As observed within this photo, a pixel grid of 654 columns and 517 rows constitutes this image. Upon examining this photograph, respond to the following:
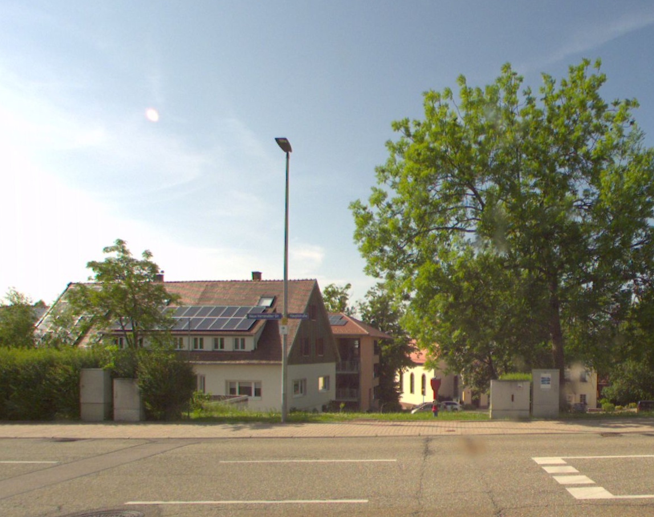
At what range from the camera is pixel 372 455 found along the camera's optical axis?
389 inches

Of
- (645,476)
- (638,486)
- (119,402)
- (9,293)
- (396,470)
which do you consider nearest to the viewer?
(638,486)

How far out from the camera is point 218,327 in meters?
42.5

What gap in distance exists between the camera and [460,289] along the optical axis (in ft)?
53.1

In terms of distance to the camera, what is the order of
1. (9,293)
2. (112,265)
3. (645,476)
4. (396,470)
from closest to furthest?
(645,476) < (396,470) < (112,265) < (9,293)

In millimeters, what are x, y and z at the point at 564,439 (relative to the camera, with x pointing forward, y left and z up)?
(10826, -5118, -3770)

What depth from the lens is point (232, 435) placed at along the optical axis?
45.5ft

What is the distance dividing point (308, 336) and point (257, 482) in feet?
118

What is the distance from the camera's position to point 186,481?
8.32 metres

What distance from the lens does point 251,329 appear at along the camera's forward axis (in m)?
41.6

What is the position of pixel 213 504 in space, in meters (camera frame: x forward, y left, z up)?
(6.60, 1.32, -2.85)

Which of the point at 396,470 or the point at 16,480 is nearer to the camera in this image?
the point at 396,470

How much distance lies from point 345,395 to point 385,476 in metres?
62.2

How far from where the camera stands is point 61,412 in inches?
706

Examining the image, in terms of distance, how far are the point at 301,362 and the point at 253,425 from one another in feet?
89.5

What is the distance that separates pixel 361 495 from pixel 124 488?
11.3 feet

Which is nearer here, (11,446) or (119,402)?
(11,446)

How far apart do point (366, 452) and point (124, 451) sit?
16.3ft

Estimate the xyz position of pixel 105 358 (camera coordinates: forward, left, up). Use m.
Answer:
(17.95, 6.23, -3.01)

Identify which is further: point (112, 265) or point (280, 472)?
point (112, 265)

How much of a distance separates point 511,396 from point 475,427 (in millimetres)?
2151

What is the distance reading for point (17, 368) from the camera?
717 inches

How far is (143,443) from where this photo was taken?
1350 cm
